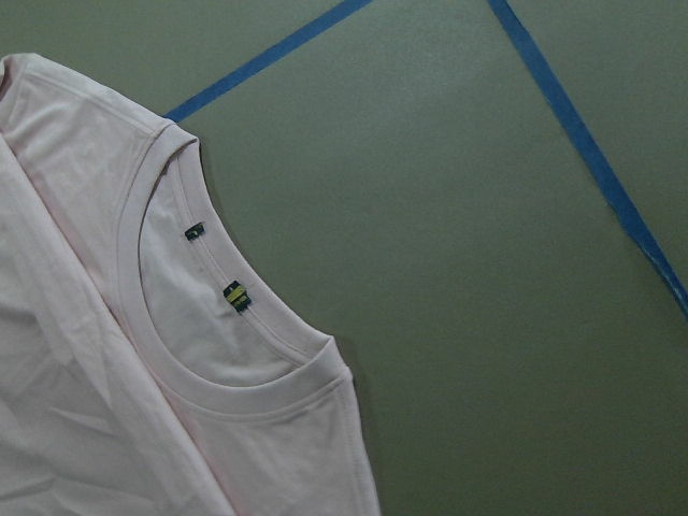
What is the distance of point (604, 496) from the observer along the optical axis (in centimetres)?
24.1

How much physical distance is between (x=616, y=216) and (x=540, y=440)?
0.394 feet

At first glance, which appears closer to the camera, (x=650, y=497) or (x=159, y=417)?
(x=650, y=497)

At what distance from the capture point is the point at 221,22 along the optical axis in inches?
12.63

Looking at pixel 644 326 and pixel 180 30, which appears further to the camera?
pixel 180 30

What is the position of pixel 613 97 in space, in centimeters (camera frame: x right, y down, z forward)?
(14.0, -8.3, 25.9)

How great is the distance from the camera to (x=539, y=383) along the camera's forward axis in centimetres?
25.4

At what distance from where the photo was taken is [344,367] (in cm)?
28.0

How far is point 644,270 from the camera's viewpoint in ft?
0.813

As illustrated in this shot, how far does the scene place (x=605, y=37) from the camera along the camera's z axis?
263 mm

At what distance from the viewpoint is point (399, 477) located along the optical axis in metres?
0.266

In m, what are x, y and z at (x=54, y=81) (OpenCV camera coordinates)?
(-0.206, -0.124, 0.351)

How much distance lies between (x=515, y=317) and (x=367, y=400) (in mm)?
92

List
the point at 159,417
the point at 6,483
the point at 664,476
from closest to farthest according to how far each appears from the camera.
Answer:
the point at 664,476 → the point at 159,417 → the point at 6,483

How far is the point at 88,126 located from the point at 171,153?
74 mm

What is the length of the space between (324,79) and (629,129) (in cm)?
17.1

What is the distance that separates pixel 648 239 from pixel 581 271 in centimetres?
3.6

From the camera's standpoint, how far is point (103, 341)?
0.320m

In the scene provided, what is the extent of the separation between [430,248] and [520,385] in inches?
3.35

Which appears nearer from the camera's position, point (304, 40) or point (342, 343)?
point (342, 343)

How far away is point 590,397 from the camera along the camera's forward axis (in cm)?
24.7

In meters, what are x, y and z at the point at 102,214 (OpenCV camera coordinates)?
(-0.161, -0.028, 0.330)

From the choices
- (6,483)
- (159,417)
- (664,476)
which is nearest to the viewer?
(664,476)
